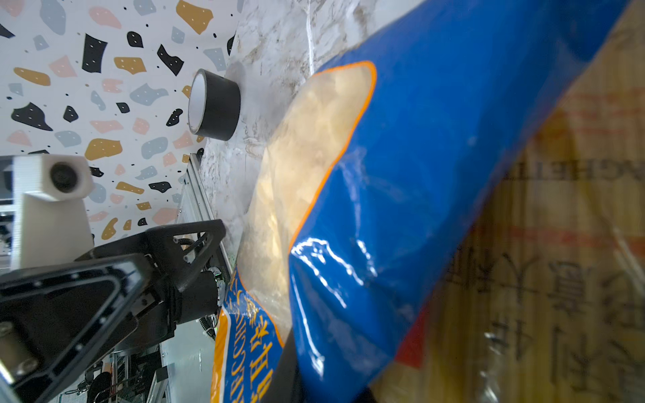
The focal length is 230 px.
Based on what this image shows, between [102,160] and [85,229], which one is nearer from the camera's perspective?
[85,229]

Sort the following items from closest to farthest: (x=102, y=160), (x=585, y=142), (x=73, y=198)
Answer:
(x=585, y=142)
(x=73, y=198)
(x=102, y=160)

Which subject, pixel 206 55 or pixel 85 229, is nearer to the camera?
pixel 85 229

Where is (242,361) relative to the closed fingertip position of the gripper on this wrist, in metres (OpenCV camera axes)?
(-0.047, 0.046, 0.051)

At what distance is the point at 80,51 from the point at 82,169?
1.021 feet

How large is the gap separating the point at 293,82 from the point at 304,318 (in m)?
0.25

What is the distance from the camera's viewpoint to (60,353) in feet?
0.39

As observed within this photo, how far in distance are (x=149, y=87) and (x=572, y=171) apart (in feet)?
1.82

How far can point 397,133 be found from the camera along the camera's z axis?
5.9cm

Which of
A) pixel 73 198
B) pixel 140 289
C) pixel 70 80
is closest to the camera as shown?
pixel 140 289

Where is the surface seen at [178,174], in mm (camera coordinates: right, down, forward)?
(-336, -57, 549)

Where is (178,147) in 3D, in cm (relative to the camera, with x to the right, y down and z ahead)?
(-31.2, -11.0, 51.1)

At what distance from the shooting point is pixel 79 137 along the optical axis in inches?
16.29

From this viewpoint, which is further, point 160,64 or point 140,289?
point 160,64

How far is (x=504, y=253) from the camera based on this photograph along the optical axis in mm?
77

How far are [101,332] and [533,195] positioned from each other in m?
0.20

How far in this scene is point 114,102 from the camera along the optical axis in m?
0.41

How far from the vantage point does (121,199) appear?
0.52 m

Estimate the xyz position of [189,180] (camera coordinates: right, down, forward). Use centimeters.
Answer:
(-30.0, -4.2, 53.2)

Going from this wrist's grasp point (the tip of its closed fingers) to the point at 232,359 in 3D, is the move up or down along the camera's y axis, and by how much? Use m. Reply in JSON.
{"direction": "down", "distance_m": 0.051}

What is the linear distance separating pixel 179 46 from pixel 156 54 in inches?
1.60

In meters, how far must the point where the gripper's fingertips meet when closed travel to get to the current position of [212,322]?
0.39

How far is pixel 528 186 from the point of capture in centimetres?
7.5

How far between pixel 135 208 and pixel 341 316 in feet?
2.15

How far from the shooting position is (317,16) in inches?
9.01

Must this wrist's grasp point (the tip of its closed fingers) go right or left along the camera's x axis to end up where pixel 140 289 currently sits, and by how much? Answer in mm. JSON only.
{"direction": "left", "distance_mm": 95}

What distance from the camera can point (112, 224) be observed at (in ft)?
1.76
